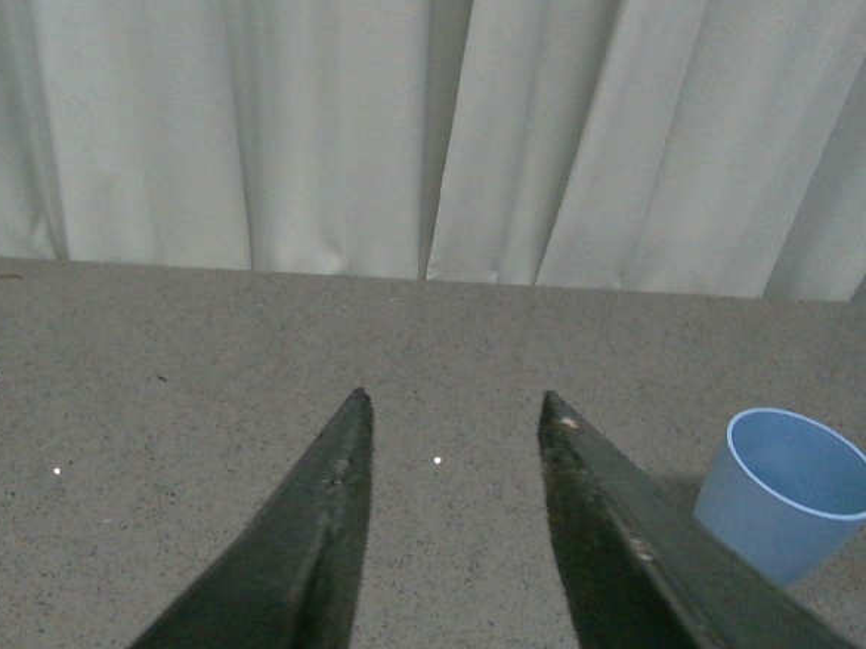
Input: Where does the blue cup sit, left or right, with respect to the gripper?
1) right
2) left
Output: 1) right
Input: Camera frame question: should the TCP go up or down to point at the blue cup?
1) down
2) up
Output: 1) down
Input: I need the approach-axis distance from the fingertips to the blue cup.
1) 18.3 cm
2) 6.6 cm
3) 11.0 cm
4) 4.0 cm
Output: 1) 18.3 cm
